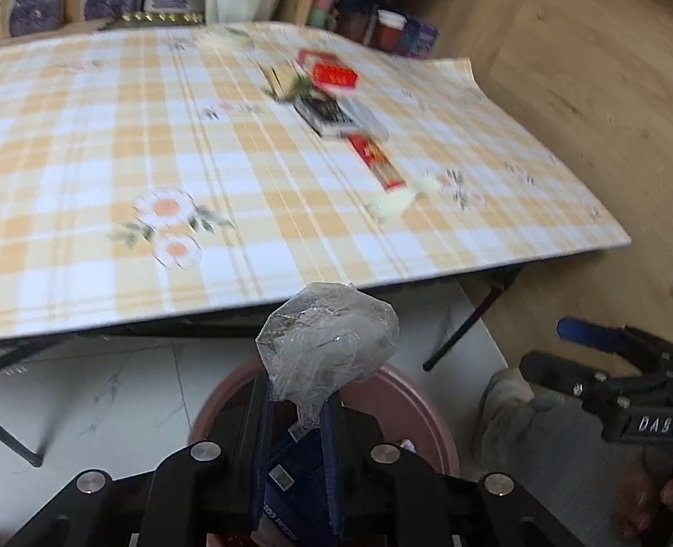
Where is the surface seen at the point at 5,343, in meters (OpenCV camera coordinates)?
(-0.164, 0.035, 0.133)

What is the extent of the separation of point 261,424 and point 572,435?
1.402ft

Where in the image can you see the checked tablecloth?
(81, 152)

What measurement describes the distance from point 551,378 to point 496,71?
3.038ft

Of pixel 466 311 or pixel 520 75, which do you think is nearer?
pixel 520 75

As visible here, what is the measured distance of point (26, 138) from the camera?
0.728ft

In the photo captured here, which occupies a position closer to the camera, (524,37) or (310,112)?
(310,112)

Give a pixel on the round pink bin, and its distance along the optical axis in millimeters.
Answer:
(425, 416), 367 millimeters

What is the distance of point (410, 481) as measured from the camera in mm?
66

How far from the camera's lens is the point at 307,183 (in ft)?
0.932

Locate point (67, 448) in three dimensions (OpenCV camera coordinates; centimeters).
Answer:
(-44.5, 29.7, 46.4)

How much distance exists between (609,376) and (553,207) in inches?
14.75

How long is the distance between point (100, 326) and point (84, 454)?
0.516 meters

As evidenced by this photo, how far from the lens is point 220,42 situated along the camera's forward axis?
0.453m

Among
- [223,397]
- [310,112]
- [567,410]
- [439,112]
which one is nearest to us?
[223,397]

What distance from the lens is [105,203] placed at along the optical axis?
206 millimetres

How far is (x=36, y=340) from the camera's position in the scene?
14.2cm

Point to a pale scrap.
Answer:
[393, 200]

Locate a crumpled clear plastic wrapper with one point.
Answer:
(327,348)

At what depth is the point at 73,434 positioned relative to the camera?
48.5cm

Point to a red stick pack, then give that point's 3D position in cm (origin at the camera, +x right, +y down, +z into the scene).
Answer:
(375, 158), at (3.7, -10.4, 33.3)

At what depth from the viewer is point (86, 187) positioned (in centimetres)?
21.0

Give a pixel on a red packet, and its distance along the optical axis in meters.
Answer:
(332, 76), 0.448 meters
